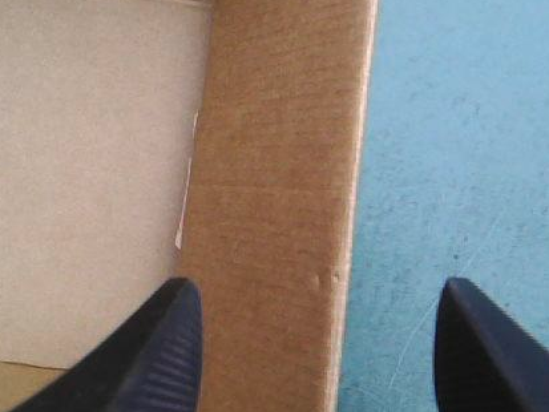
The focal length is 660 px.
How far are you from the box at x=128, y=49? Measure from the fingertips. 215 millimetres.
